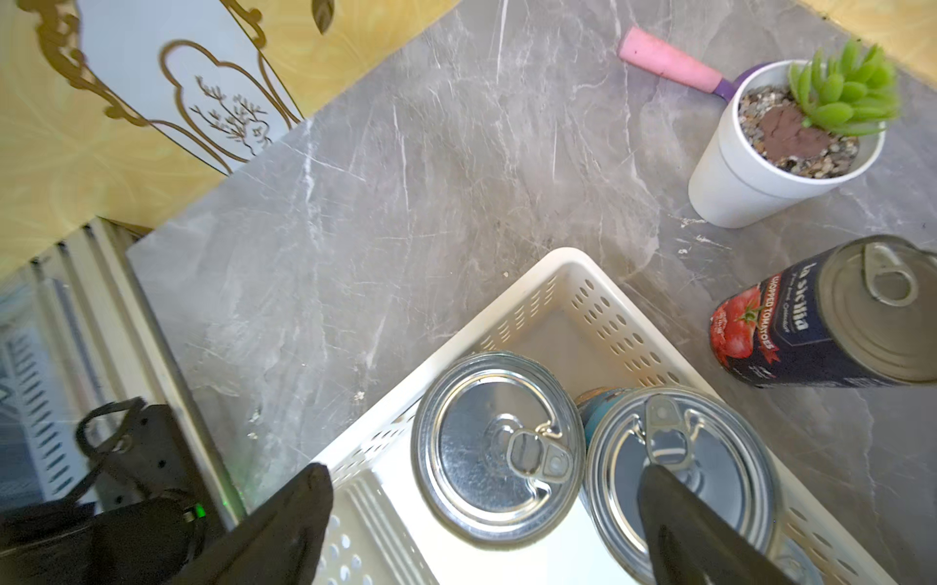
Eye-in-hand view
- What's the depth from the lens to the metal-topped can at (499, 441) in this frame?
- approx. 165 mm
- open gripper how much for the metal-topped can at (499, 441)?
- approx. 85 mm
